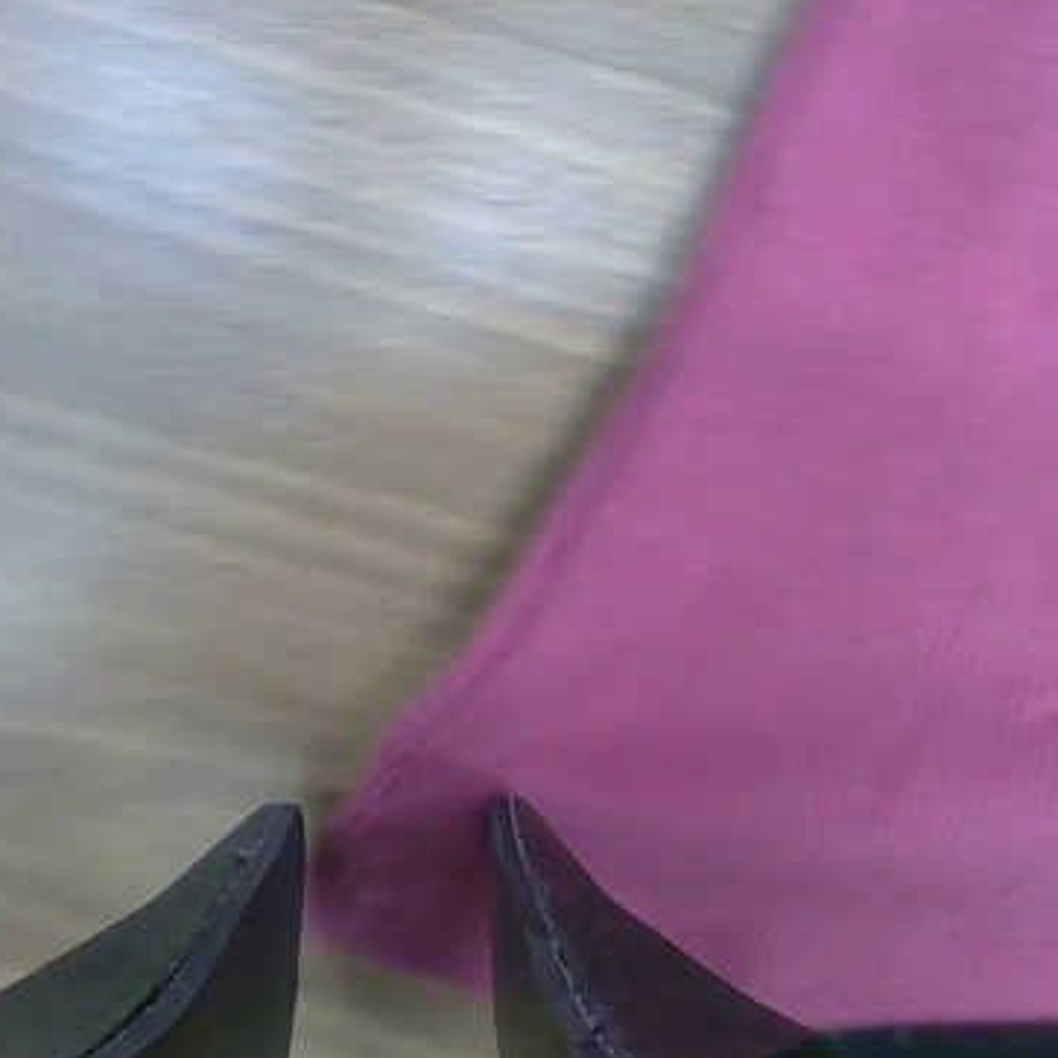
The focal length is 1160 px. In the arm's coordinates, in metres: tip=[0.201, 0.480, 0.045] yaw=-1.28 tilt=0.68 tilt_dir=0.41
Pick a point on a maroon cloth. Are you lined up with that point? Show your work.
Maroon cloth: pixel (916, 659)
Spot straight below the gripper: (401, 810)
Error right in the picture ≈ 0.068 m
Error up in the picture ≈ 0.021 m
Picture right, in the arm's axes = (cos(yaw), sin(yaw)) = (cos(-1.28), sin(-1.28)) = (0.287, -0.958)
Picture up, in the arm's axes = (-sin(yaw), cos(yaw)) = (0.958, 0.287)
Move = error right * picture right + error up * picture up = 0.068 * (0.287, -0.958) + 0.021 * (0.958, 0.287) = (0.040, -0.059) m
Goal = tip + move = (0.201, 0.480) + (0.040, -0.059) = (0.241, 0.421) m
Distance to move = sqrt(0.040^2 + (-0.059)^2) = 0.071 m
Lined up (within 0.02 m)? 0.071 >= 0.02, so no
